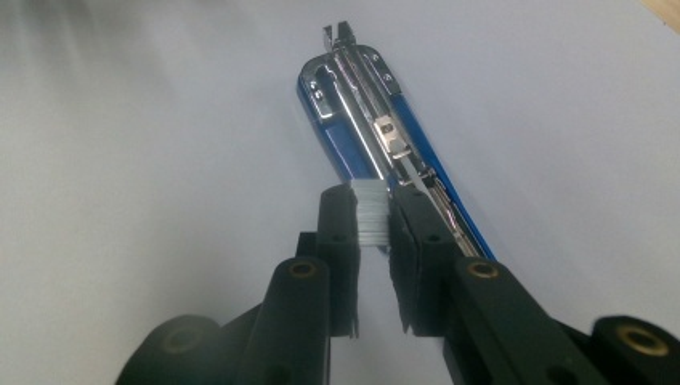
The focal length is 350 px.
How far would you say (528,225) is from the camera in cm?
18.7

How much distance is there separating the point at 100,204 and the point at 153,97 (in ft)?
0.256

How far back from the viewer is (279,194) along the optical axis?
19.8 centimetres

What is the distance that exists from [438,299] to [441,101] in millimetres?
173

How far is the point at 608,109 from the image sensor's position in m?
0.216

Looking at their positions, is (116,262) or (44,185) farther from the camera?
(44,185)

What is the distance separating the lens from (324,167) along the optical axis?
204 millimetres

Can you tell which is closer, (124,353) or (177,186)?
(124,353)

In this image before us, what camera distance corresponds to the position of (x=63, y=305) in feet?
0.579

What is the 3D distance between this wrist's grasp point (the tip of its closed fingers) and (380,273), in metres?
0.076

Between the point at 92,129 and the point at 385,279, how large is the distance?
8.06 inches

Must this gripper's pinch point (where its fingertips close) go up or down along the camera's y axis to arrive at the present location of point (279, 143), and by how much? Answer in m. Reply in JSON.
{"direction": "up", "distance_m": 0.036}

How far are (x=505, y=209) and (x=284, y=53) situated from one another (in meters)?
0.175

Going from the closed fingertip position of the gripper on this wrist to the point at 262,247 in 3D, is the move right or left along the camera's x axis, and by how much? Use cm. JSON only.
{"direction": "left", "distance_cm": 5.0}

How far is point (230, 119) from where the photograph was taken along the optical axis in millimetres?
221

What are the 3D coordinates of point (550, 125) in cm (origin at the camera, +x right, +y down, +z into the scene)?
(13.0, -4.1, 21.3)

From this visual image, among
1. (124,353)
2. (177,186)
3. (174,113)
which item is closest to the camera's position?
(124,353)

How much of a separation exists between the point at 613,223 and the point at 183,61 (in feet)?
0.931

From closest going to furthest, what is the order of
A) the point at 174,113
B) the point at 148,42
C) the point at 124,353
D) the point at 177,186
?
the point at 124,353 → the point at 177,186 → the point at 174,113 → the point at 148,42

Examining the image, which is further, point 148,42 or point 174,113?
point 148,42

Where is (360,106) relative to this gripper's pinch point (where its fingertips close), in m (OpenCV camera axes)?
(0.002, -0.052, 0.074)

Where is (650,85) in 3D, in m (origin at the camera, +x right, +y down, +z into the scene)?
(0.200, -0.068, 0.223)

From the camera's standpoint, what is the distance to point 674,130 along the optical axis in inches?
8.22

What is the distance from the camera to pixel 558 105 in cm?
21.9

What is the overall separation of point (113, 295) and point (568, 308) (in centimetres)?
22.8

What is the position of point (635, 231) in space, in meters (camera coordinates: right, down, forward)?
(0.158, 0.021, 0.184)

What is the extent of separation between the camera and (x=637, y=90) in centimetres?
22.2
